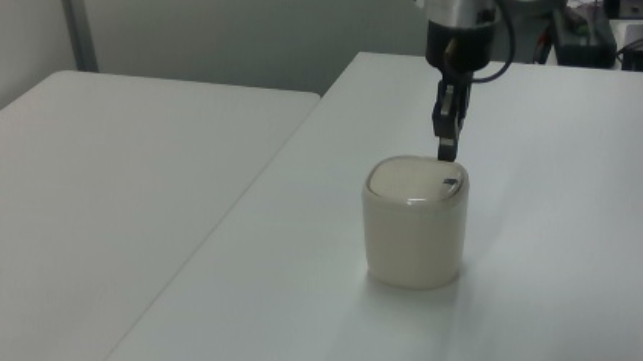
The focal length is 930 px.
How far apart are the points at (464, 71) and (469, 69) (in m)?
0.005
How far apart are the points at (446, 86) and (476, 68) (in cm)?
3.9
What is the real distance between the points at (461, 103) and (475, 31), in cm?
8.5
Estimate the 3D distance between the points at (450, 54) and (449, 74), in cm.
2.3
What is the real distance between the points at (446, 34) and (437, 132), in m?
0.120
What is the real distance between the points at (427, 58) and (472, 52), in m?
0.055
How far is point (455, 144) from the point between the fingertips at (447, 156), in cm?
2.6
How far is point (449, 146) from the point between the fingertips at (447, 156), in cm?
2.8
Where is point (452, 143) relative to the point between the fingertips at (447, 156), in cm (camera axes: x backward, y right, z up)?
3.0, 0.1, 1.2
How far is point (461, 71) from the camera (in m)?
1.053
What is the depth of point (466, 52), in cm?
104.0
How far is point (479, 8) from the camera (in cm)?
100.3
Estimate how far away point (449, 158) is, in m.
1.150
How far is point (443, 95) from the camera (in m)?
1.071
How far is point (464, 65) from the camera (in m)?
1.049
